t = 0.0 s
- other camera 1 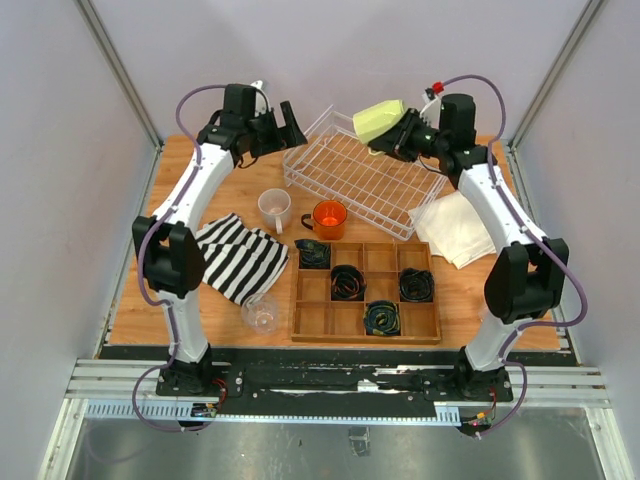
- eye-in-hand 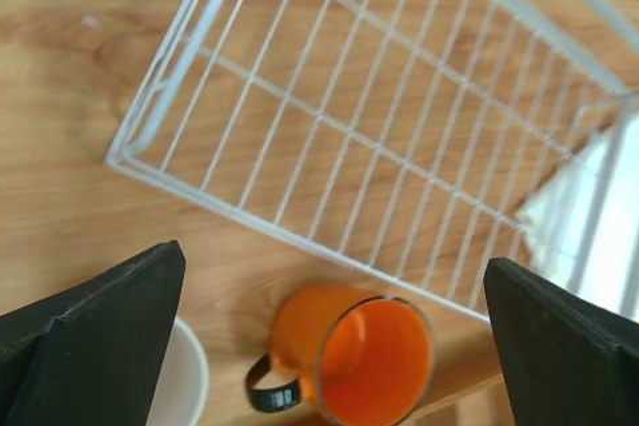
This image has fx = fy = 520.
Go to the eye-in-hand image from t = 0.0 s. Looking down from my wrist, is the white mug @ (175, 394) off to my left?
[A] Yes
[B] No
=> A
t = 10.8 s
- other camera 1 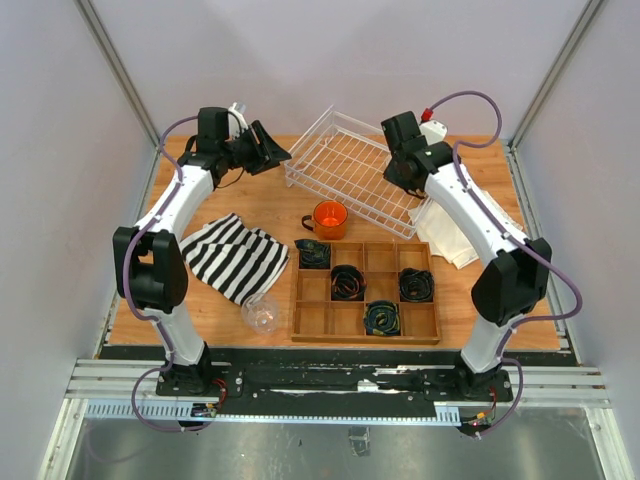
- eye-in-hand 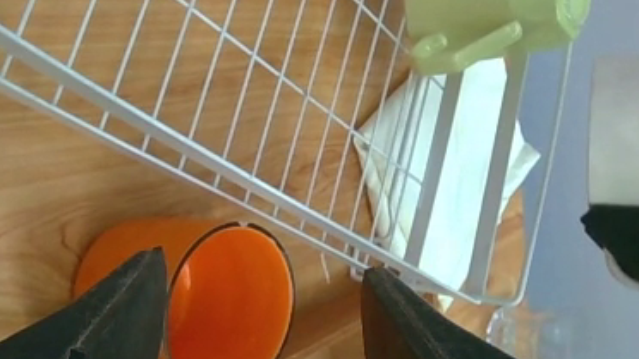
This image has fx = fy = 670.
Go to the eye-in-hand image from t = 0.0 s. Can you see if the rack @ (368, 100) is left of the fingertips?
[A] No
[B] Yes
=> A
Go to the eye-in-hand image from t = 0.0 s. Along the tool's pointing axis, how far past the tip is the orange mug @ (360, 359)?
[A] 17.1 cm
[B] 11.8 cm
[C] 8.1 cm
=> C
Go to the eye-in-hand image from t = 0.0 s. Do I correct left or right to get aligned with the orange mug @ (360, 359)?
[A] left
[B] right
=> B
